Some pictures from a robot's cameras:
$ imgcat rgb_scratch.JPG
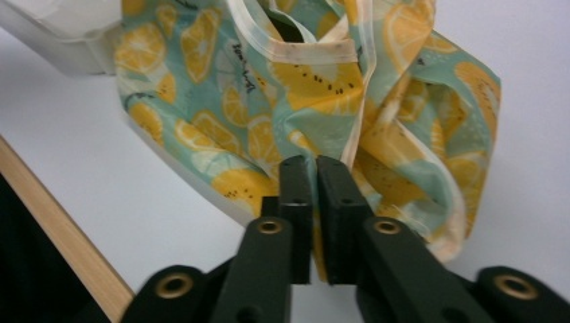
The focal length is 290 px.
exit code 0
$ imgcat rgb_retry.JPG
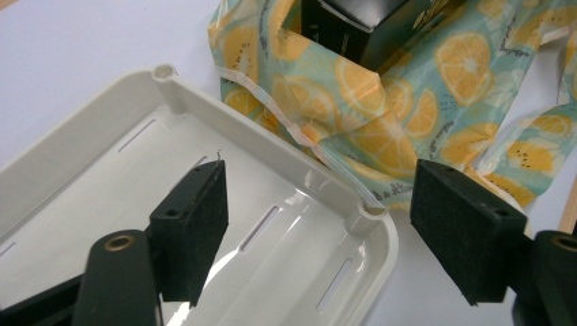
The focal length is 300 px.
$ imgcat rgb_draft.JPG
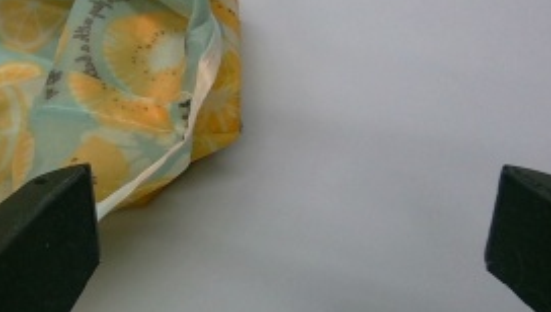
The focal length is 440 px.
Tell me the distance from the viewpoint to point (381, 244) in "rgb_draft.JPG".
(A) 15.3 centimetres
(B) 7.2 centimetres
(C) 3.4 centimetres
(A) 15.3 centimetres
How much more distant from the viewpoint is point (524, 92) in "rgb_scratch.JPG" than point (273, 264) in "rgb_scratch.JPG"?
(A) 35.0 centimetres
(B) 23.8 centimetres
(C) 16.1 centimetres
(C) 16.1 centimetres
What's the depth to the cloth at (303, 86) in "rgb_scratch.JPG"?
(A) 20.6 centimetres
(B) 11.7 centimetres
(B) 11.7 centimetres
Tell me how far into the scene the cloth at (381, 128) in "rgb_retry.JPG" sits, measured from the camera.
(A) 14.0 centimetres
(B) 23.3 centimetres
(A) 14.0 centimetres
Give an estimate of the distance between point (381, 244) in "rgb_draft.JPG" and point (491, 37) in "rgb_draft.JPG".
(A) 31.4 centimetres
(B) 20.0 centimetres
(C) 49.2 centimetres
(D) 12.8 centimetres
(D) 12.8 centimetres
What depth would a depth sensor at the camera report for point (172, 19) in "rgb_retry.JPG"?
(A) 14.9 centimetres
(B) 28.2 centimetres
(B) 28.2 centimetres
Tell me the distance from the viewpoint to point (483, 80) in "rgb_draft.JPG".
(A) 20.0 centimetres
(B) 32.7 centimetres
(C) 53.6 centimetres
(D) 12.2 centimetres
(A) 20.0 centimetres
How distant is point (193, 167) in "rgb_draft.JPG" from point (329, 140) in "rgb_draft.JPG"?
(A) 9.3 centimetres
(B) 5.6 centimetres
(B) 5.6 centimetres
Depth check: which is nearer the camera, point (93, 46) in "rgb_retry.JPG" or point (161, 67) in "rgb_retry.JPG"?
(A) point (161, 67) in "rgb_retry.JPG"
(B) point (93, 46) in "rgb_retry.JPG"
(A) point (161, 67) in "rgb_retry.JPG"
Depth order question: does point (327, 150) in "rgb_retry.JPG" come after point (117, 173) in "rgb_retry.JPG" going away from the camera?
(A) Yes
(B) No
(B) No
